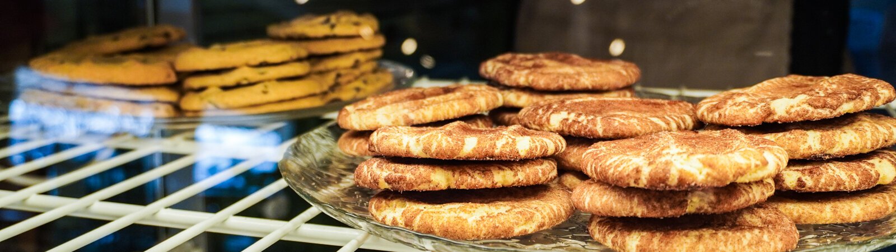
Operator: distance camera the clear glass serving platter at pixel 179,121
In millimetres, please. A rough figure will do.
Robot: ~749 mm.
Operator: The golden brown cookie at pixel 474,211 vs the spot at 867,12, which is nearer the lens?
Robot: The golden brown cookie at pixel 474,211.
Operator: Report the depth value at the spot at 211,31. In millimetres, please. A rough figure will do.
Robot: ~884 mm.
Operator: What distance separates the stack of chocolate chip cookies at pixel 215,70 from the camera? In millimetres, please. A rough figure will do.
Robot: ~826 mm.
